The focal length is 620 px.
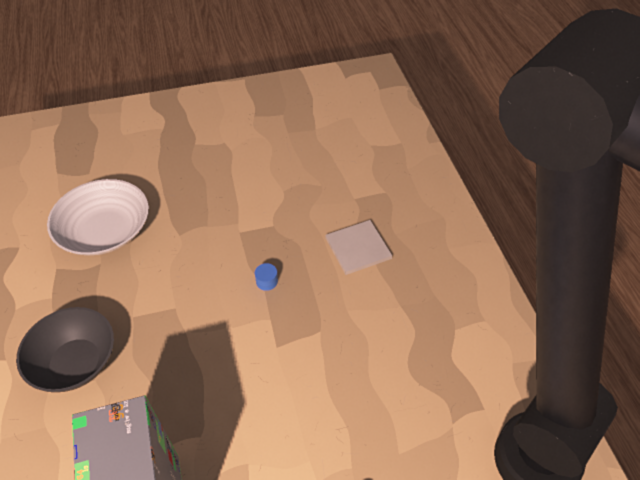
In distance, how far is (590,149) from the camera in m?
0.35

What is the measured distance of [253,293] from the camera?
2.704 ft

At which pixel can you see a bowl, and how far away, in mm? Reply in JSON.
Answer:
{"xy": [97, 217], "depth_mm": 905}

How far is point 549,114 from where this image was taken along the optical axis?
351 mm

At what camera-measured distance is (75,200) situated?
2.968ft

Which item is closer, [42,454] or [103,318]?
[42,454]

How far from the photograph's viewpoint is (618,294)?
63.35 inches

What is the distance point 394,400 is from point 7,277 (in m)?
0.55

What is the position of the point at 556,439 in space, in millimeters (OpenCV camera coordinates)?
(212, 179, 555)

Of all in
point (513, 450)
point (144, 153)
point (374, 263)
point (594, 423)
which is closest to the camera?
point (594, 423)

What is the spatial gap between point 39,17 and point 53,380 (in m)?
2.15

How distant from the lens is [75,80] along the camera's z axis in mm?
2193

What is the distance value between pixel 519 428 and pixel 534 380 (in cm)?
17.0

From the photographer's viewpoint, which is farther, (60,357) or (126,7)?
(126,7)

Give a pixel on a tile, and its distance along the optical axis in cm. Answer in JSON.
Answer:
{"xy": [358, 247], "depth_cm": 86.1}

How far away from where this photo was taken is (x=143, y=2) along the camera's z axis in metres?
2.51

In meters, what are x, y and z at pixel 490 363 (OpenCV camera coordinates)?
(0.209, 0.151, 0.757)

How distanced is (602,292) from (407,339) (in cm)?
35.2

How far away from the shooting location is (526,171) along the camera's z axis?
189.0 centimetres
